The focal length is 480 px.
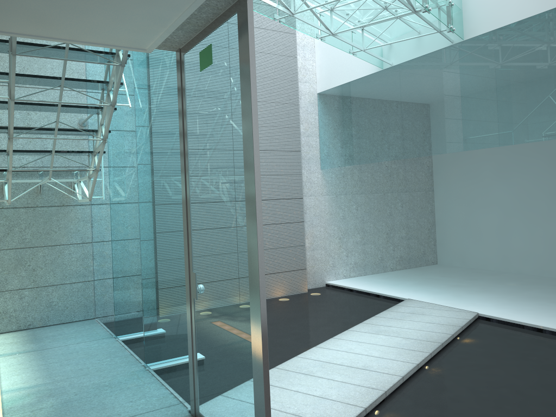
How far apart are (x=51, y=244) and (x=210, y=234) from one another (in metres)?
3.21

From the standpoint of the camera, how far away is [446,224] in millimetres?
7741

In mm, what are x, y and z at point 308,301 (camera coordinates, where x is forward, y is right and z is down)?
(5802, 363, 1317)

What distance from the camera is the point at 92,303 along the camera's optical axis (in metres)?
5.10

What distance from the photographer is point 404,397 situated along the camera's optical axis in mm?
2925

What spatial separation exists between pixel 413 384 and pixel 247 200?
6.28ft

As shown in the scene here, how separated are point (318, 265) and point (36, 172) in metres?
3.82

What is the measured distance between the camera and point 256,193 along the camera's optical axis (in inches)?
77.9

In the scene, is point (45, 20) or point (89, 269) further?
point (89, 269)

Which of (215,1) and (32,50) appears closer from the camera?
(215,1)

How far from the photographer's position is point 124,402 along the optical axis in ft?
9.50

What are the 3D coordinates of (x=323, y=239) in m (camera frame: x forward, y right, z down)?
(6.73, 0.63, 0.66)

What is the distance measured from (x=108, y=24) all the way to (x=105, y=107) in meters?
1.54

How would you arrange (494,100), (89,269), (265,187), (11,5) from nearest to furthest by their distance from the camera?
(11,5), (494,100), (89,269), (265,187)

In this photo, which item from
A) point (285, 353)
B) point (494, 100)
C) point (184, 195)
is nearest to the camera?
point (184, 195)

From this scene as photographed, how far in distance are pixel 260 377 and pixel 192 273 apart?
2.68 ft

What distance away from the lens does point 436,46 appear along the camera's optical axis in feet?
16.3

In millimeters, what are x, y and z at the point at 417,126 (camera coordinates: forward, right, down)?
(5226, 1518, -712)

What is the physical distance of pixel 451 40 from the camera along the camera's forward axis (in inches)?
187

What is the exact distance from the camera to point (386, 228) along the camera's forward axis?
736 centimetres

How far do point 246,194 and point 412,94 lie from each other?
3.76m

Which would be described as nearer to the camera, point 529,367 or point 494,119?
point 529,367

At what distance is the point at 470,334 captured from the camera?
416 cm
